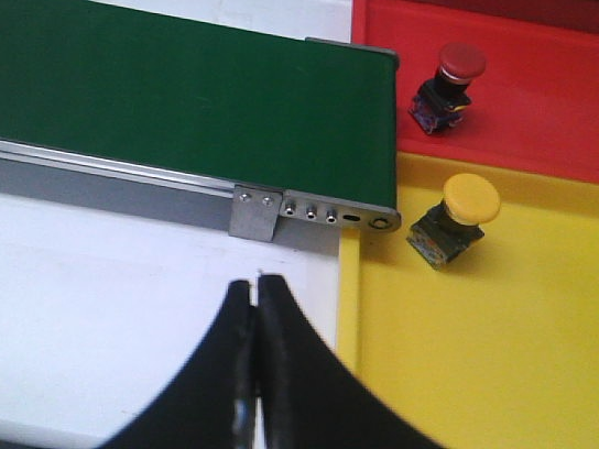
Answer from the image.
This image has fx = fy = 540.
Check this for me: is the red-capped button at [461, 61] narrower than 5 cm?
Yes.
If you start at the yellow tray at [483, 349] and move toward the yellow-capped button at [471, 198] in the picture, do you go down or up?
Up.
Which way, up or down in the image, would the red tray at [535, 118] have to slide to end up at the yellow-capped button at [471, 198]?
Down.
